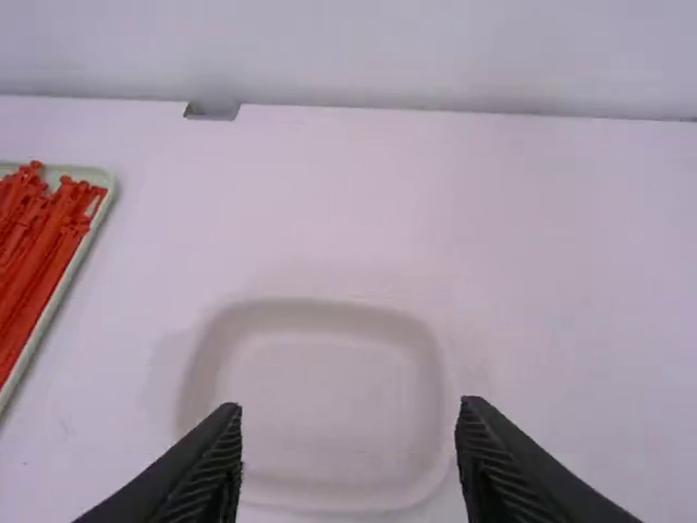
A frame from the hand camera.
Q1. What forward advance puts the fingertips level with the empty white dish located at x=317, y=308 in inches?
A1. 8.7 inches

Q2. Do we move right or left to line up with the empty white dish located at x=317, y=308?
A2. Left

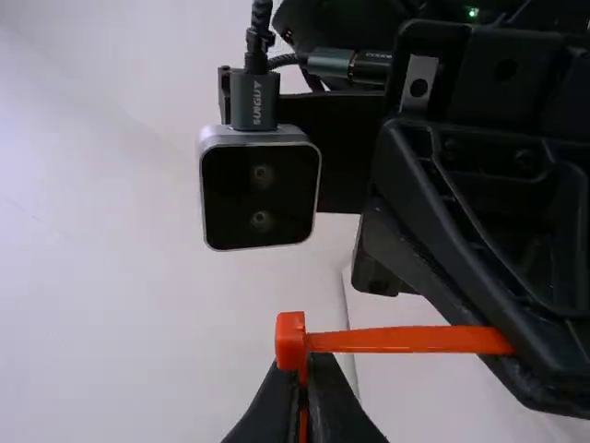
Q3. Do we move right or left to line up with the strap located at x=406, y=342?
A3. Right

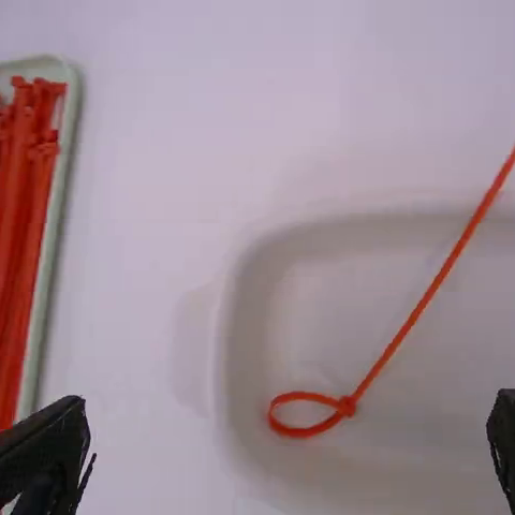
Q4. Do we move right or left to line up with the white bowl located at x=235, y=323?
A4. Left

